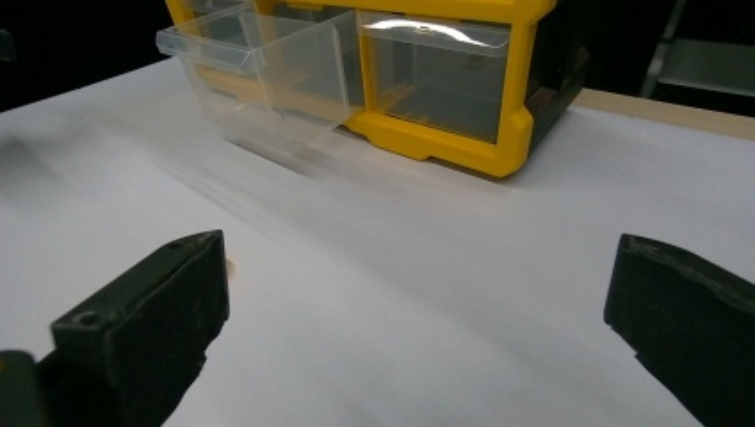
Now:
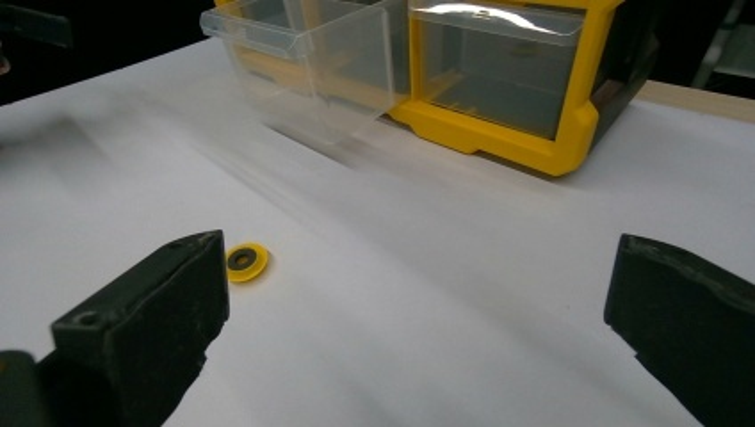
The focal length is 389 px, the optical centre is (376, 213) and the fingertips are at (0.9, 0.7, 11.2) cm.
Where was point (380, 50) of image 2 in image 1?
[332, 65]
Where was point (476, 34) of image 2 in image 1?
[424, 49]
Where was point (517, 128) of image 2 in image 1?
[464, 135]
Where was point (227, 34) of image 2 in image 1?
[182, 52]
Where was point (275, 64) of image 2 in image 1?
[233, 81]
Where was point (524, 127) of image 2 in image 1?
[469, 132]
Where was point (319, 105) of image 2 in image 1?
[274, 118]
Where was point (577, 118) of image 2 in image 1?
[514, 122]
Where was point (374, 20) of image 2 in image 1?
[325, 37]
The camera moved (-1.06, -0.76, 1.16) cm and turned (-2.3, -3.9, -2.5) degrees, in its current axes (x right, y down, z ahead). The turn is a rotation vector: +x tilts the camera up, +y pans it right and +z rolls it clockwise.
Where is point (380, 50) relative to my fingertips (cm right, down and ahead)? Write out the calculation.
Same point in image 1: (332, 65)
Lens distortion: small
Corrected for the turn = (332, 65) rotated by (2.3, 3.9, 2.5) degrees = (365, 46)
Shift in x = 365 - 380 = -15 px
Pixels from centre = 365 - 376 = -11 px
Depth = (focal length * move right - pixels from centre * move ahead) / shift = (389 * (-1.06) - (-11) * 1.16) / (-15) = (-412.34 - (-12.76)) / (-15) = -399.58 / (-15) = 26.6 cm
Right of the camera = (x - centre x) * depth / focal length = (380 - 376) * 26.6 / 389 = 0.3 cm
Down from the camera = (y - centre y) * depth / focal length = (50 - 213) * 26.6 / 389 = -11.1 cm
From the fingertips = (right, down, depth) - fingertips = (0.3, -11.1, 26.6) - (0.9, 0.7, 11.2) = (-0.6, -11.8, 15.4) cm
Would the fingertips close on that exact spot? no
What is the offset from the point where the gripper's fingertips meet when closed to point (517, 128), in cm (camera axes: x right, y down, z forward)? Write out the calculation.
Same point in image 1: (464, 135)
Lens distortion: small
Corrected for the turn = (464, 135) rotated by (2.3, 3.9, 2.5) degrees = (497, 122)
Shift in x = 497 - 517 = -20 px
Pixels from centre = 497 - 376 = 121 px
Depth = (focal length * move right - pixels from centre * move ahead) / shift = (389 * (-1.06) - 121 * 1.16) / (-20) = (-412.34 - 140.36) / (-20) = -552.7 / (-20) = 27.6 cm
Right of the camera = (x - centre x) * depth / focal length = (517 - 376) * 27.6 / 389 = 10.0 cm
Down from the camera = (y - centre y) * depth / focal length = (128 - 213) * 27.6 / 389 = -6.0 cm
From the fingertips = (right, down, depth) - fingertips = (10.0, -6.0, 27.6) - (0.9, 0.7, 11.2) = (9.1, -6.7, 16.4) cm
Would the fingertips close on that exact spot? no
